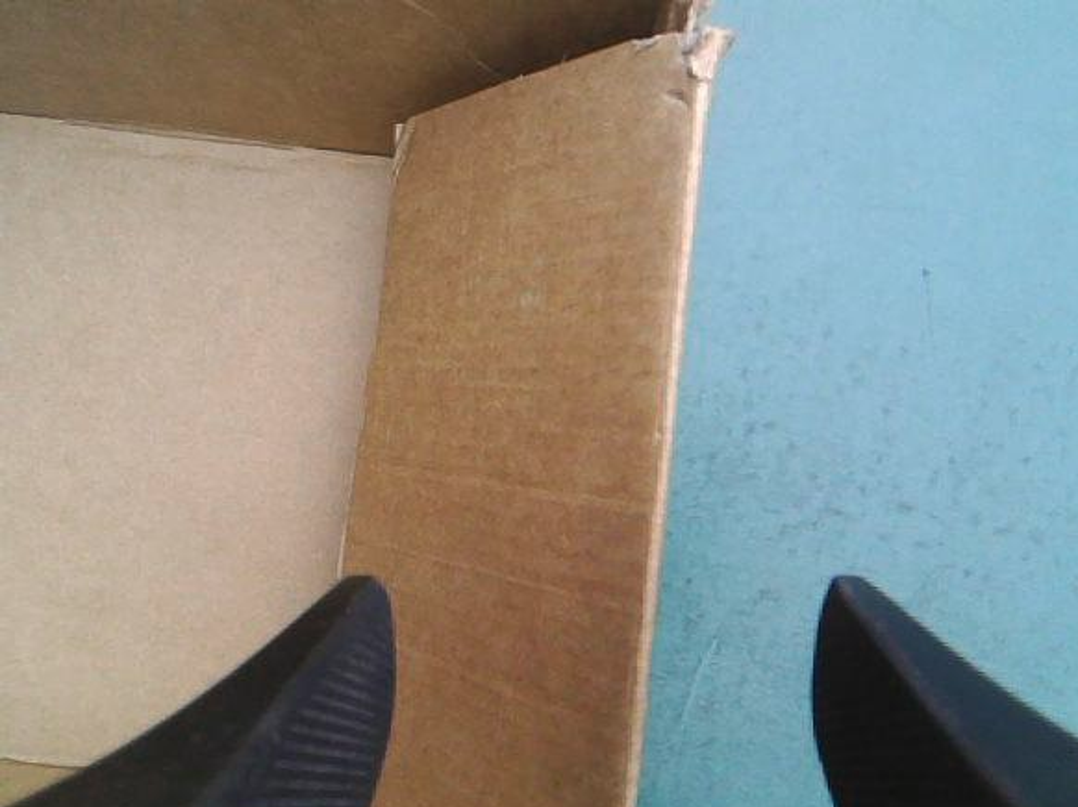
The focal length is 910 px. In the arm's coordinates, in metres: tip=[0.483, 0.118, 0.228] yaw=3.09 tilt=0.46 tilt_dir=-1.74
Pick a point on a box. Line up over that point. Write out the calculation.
Box: pixel (315, 343)
Going straight down, the gripper lands at: (563, 559)
Gap right in the picture ≈ -0.072 m
Gap up in the picture ≈ 0.060 m
Picture right, in the arm's axes = (cos(yaw), sin(yaw)) = (cos(3.09), sin(3.09)) = (-0.999, 0.052)
Picture up, in the arm's axes = (-sin(yaw), cos(yaw)) = (-0.052, -0.999)
Move = gap right · picture right + gap up · picture up = -0.072 · (-0.999, 0.052) + 0.060 · (-0.052, -0.999) = (0.069, -0.064) m
Target = tip + move = (0.483, 0.118) + (0.069, -0.064) = (0.552, 0.054) m
Distance to move = √(0.069² + (-0.064)²) = 0.094 m
Lined up to begin with (within 0.02 m)? 0.094 ≥ 0.02, so no
